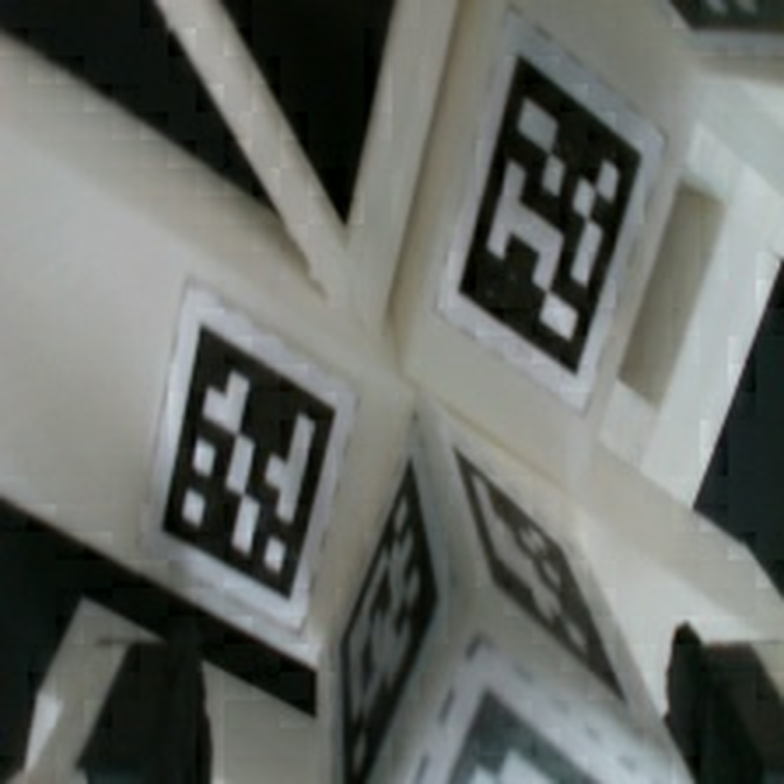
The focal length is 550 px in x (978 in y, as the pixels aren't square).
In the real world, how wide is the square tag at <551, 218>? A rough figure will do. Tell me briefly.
Roughly 1 inch.
